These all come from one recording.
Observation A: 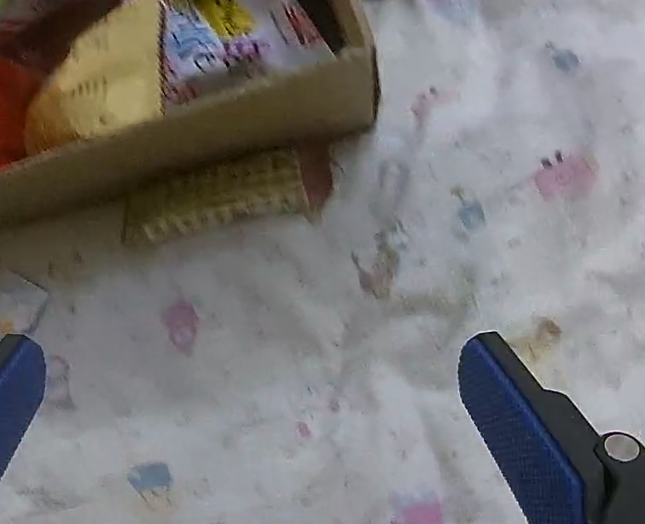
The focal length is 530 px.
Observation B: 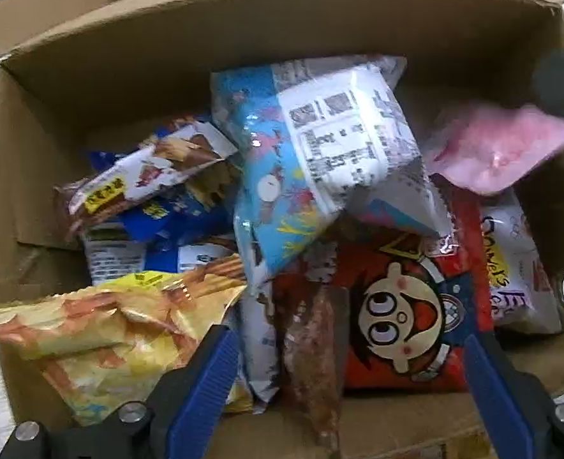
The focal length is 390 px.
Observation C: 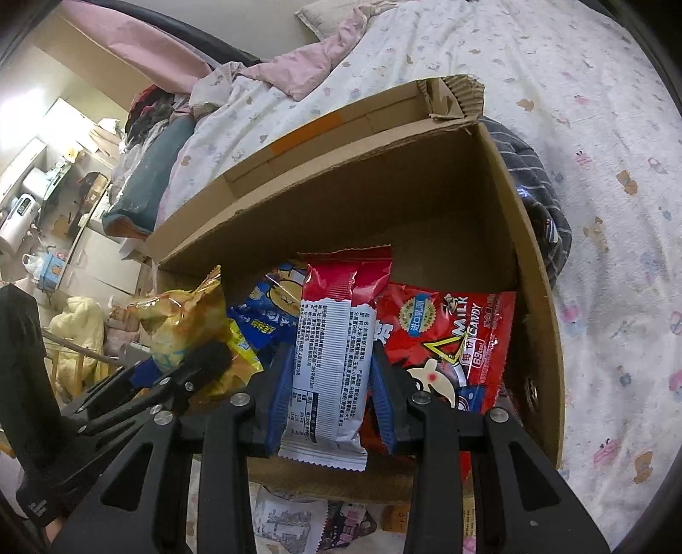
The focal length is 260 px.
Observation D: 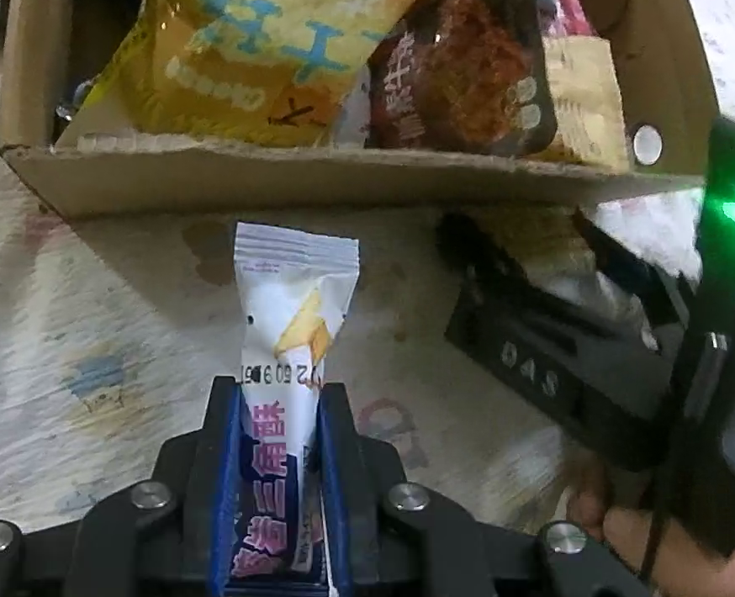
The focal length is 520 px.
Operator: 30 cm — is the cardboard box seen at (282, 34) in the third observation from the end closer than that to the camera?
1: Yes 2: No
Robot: 1
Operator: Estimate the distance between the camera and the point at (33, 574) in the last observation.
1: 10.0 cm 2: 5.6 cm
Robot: 2
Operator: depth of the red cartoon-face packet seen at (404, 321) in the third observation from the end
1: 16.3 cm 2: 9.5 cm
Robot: 1
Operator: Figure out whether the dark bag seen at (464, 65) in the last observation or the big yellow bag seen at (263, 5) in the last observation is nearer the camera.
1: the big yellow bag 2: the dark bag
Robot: 1
